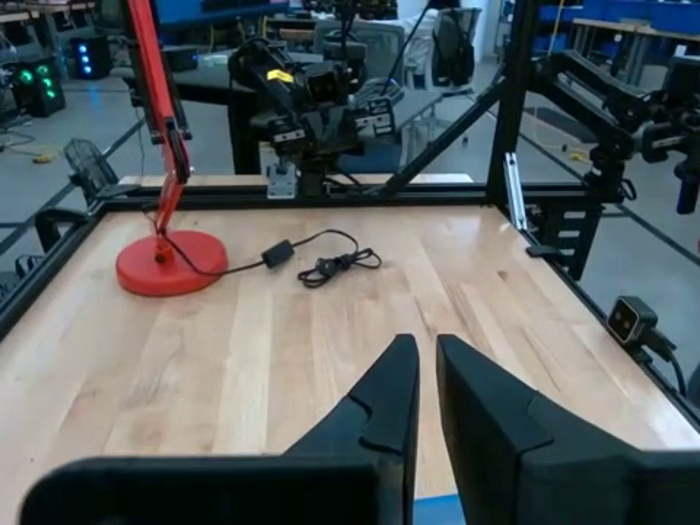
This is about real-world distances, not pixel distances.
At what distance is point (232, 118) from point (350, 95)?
63.7 centimetres

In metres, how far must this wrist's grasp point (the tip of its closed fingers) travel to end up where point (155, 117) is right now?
0.413

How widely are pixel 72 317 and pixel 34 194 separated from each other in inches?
122.90

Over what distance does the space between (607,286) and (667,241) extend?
0.813 metres

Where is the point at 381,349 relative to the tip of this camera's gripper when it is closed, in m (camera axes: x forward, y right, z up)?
(0.433, 0.020, -0.080)

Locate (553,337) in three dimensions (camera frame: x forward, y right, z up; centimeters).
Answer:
(56.1, 24.9, -9.2)

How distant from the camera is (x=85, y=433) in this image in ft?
1.435

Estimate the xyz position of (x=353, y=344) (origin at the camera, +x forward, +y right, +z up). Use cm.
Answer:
(54.9, 0.5, -9.6)

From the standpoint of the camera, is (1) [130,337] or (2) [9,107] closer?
(1) [130,337]

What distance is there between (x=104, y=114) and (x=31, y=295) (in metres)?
4.920

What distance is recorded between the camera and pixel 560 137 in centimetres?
447.1

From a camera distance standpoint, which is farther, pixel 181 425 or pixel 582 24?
pixel 582 24

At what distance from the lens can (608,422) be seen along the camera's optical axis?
44.6 cm

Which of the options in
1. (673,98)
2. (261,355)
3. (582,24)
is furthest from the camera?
(582,24)

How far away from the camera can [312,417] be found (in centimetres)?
45.3

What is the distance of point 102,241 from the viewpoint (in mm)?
757

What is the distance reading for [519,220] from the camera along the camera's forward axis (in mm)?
831

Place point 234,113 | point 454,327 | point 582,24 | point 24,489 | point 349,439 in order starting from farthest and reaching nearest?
point 582,24 > point 234,113 > point 454,327 > point 24,489 > point 349,439

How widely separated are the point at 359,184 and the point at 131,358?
52.7 centimetres

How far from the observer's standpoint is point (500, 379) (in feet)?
0.258

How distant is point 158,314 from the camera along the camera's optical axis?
597 mm

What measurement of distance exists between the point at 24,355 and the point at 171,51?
3.204 feet

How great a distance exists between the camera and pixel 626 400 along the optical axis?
471 millimetres

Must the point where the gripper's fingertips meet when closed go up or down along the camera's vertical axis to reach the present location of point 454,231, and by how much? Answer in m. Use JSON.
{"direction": "up", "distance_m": 0.074}

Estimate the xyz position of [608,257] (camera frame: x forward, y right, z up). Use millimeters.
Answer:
(2534, 1439, 28)

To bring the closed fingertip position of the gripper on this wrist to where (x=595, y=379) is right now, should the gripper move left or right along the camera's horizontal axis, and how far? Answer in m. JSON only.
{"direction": "right", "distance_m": 0.253}

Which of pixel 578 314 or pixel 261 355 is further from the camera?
pixel 578 314
